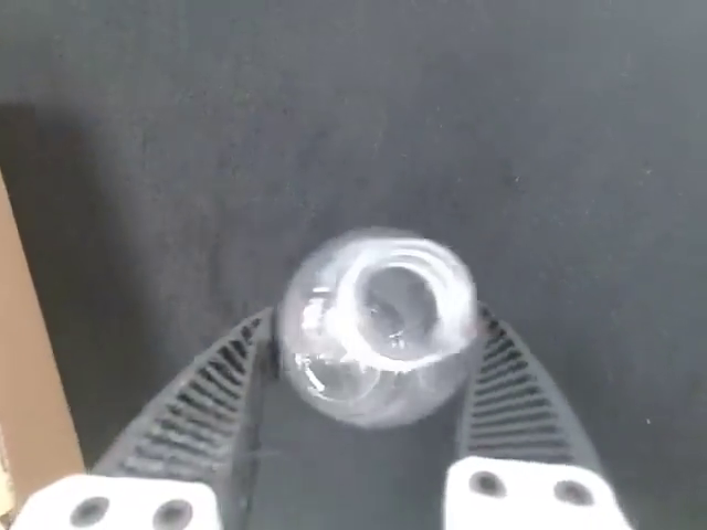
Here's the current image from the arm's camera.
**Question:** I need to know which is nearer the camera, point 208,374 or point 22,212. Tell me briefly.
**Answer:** Point 208,374 is closest.

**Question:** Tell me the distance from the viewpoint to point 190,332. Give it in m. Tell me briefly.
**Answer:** Depth: 0.179 m.

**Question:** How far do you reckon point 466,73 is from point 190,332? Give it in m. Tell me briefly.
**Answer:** ~0.151 m

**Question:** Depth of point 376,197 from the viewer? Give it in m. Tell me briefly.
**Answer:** Point 376,197 sits about 0.195 m away.

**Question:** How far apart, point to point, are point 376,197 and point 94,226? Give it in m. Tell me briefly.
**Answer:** Somewhere around 0.105 m.

